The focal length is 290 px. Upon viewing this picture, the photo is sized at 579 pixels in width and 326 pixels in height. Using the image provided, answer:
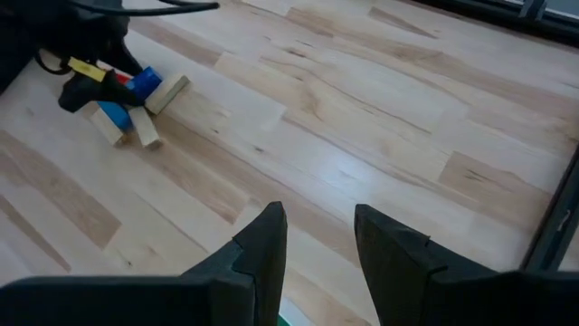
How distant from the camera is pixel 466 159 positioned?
344 mm

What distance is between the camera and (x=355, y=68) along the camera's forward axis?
413 mm

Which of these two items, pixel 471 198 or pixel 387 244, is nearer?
pixel 387 244

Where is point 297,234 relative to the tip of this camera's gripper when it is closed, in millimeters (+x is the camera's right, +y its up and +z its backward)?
(-9, -67, -252)

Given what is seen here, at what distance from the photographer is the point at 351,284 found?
1.085 feet

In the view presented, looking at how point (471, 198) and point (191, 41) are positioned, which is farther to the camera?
point (191, 41)

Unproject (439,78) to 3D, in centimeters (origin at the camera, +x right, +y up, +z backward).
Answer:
(18.8, 11.4, -38.2)

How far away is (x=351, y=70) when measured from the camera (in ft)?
1.36

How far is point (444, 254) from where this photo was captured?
6.7 centimetres

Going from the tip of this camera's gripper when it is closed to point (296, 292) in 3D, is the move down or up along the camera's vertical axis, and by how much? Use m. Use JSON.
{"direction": "down", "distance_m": 0.129}

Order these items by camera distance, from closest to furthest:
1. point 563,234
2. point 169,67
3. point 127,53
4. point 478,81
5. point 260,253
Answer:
point 260,253 < point 563,234 < point 478,81 < point 127,53 < point 169,67

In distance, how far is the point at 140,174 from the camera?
43.8 centimetres

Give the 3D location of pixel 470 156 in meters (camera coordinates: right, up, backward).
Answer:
(0.207, 0.011, -0.344)

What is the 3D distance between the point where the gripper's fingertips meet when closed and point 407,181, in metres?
0.27

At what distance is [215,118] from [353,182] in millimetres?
224

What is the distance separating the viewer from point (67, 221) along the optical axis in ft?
1.44

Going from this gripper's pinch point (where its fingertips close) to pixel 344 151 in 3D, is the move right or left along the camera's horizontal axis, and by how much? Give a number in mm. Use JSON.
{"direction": "right", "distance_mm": 52}

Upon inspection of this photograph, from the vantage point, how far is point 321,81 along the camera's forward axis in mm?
419

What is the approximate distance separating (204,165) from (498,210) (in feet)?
1.22

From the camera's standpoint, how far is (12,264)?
437 millimetres

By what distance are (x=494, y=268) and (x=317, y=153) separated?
234 millimetres

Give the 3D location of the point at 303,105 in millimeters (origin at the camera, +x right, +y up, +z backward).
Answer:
(11, 84, -413)

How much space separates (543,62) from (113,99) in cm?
57.0

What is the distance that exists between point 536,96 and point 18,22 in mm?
610

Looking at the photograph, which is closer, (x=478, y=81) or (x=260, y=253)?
(x=260, y=253)

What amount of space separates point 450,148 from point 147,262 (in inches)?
16.39

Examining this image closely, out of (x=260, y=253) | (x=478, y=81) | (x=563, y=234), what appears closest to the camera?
(x=260, y=253)
